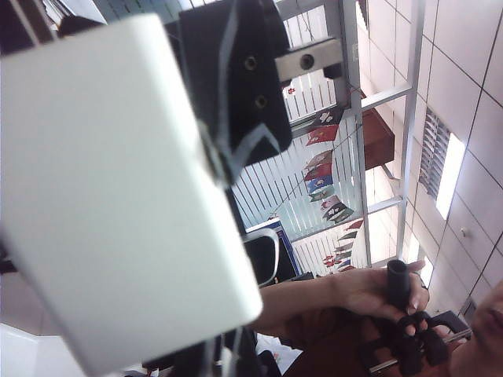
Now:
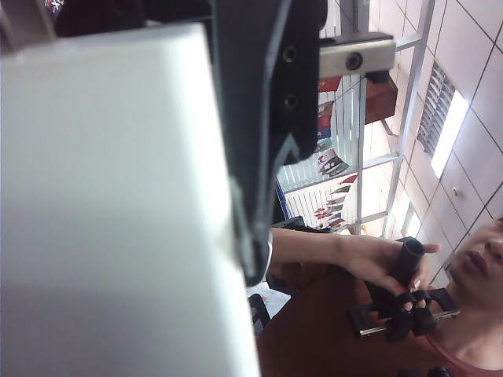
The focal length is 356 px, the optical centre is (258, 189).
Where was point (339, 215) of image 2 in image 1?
[348, 262]
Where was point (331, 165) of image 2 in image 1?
[335, 210]
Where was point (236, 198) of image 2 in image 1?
moved
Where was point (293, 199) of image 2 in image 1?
[300, 248]
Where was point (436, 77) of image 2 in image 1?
[431, 122]
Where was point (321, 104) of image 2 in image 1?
[320, 153]
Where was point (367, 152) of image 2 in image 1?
[371, 197]
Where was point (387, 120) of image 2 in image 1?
[387, 165]
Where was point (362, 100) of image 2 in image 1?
[360, 146]
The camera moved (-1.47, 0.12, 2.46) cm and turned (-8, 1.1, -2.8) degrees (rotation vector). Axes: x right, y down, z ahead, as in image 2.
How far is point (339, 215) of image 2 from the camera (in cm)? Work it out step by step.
In image 1: (348, 262)
Lens distortion: small
With the camera's turn undone = (348, 262) rotated by (8, -1.1, 2.8) degrees = (337, 215)
Shift in x = 337 − 339 = -2 px, too small to triangulate
Depth by eye ≈ 344.6 cm
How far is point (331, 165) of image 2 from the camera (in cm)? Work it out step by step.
In image 1: (335, 210)
Lens distortion: small
With the camera's turn undone = (335, 210) rotated by (8, -1.1, 2.8) degrees = (328, 164)
Shift in x = 328 − 331 = -3 px, too small to triangulate
Depth by eye ≈ 280.0 cm
